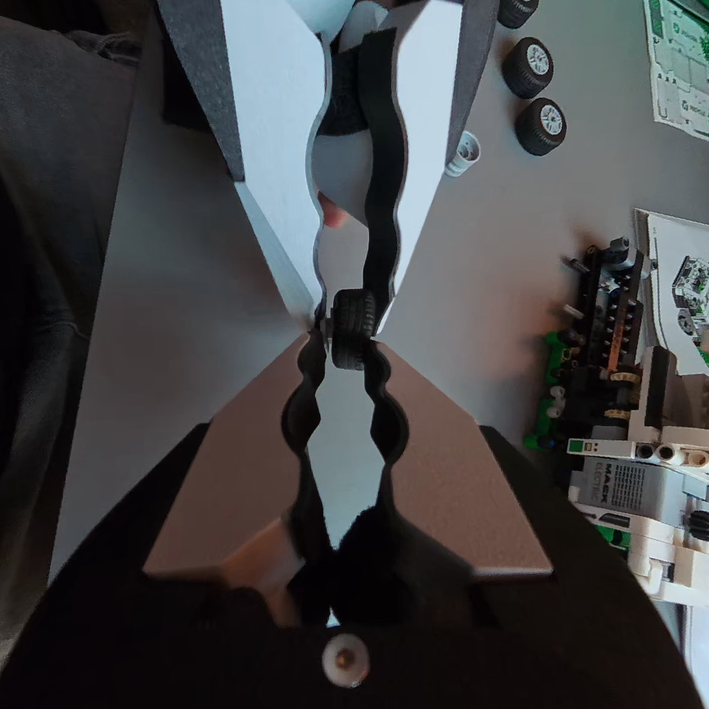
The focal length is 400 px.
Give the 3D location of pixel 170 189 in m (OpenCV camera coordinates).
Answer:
(-0.077, -0.067, 0.170)

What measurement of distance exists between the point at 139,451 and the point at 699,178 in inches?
18.07

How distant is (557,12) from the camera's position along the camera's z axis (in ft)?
0.971

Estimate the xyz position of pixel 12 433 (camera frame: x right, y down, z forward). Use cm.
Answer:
(-19.8, 4.7, 22.3)

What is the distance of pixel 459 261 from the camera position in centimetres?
22.9

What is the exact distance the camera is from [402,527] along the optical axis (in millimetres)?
68

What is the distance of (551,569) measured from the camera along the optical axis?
0.061 meters

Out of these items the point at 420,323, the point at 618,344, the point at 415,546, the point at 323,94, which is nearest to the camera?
the point at 415,546

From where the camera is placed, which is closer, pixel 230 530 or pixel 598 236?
pixel 230 530

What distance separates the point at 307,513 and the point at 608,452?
175mm

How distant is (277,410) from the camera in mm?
98

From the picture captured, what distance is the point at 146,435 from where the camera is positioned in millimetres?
151

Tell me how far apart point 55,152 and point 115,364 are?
0.697 ft

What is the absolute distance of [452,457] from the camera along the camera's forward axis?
3.30 inches

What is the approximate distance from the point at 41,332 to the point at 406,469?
263 millimetres

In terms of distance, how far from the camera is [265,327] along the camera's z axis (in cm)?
17.8

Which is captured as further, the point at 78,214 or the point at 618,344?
the point at 78,214
